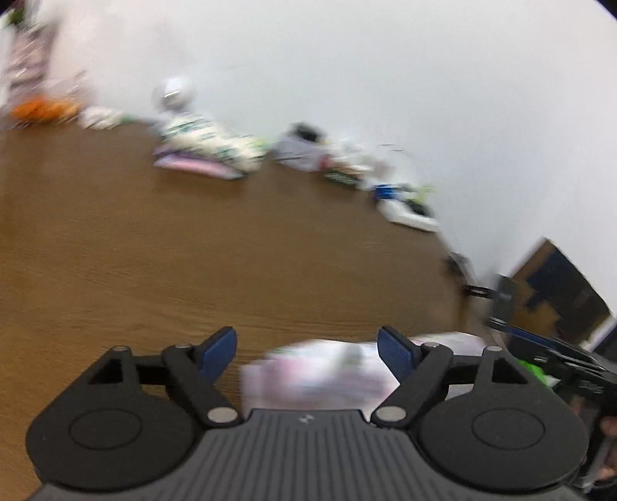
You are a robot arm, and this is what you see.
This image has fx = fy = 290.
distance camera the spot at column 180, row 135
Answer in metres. 0.375 m.
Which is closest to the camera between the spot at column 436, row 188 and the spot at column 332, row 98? The spot at column 332, row 98, by the look of it.
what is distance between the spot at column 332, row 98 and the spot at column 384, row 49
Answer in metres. 0.183 m or so.
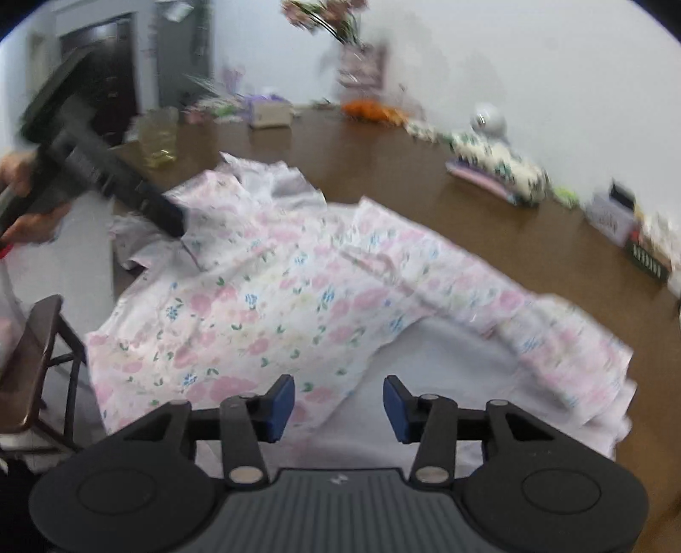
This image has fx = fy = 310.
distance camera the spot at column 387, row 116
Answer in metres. 0.686 m.
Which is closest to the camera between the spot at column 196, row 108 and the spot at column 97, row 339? The spot at column 97, row 339, by the look of it.
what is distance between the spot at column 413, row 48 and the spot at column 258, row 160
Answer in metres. 0.579 m or so.
